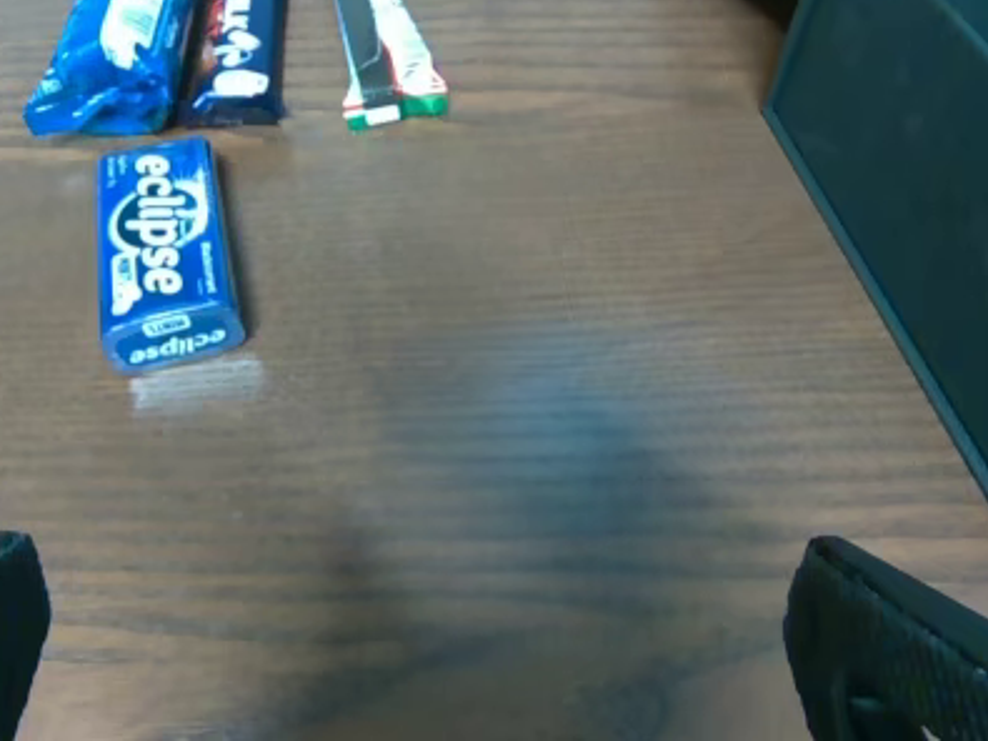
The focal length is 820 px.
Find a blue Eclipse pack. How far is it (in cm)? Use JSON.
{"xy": [171, 311], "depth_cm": 23.4}
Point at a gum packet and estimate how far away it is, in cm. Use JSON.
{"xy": [393, 81], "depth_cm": 30.5}
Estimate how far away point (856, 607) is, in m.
0.080
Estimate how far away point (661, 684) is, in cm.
18.8
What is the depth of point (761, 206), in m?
0.275
